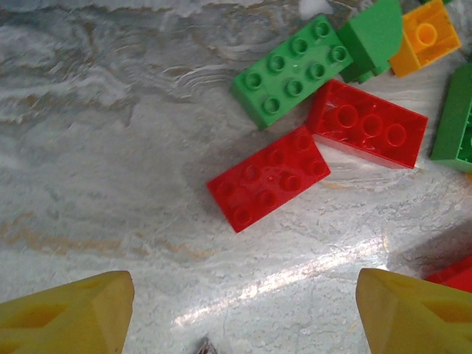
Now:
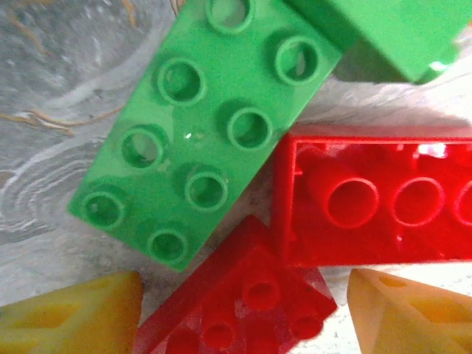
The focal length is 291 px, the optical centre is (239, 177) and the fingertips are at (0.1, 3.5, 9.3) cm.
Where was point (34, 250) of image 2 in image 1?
[181, 110]
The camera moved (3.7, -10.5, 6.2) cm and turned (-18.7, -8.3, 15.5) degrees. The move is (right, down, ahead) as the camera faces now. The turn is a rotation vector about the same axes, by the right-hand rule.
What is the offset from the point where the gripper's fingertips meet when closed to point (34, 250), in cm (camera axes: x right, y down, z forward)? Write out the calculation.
Match in image 1: (181, 110)
Lens distortion: small
Corrected for the turn = (181, 110) rotated by (18.7, 8.3, -15.5) degrees = (188, 17)
Parallax in y = 17 - 250 = -233 px
Pixels from centre = 17 - 177 = -160 px
Depth = (focal length * move down - pixels from centre * move ahead) / parallax = (291 * (-10.5) - (-160) * 6.2) / (-233) = (-3055.5 - (-992)) / (-233) = -2063.5 / (-233) = 8.9 cm
Right of the camera ≈ -6.4 cm
Down from the camera ≈ 2.3 cm
From the fingertips = (right, down, depth) - fingertips = (-6.4, 2.3, 8.9) - (0.1, 3.5, 9.3) = (-6.5, -1.2, -0.4) cm
Would closing now pinch that exact spot? no
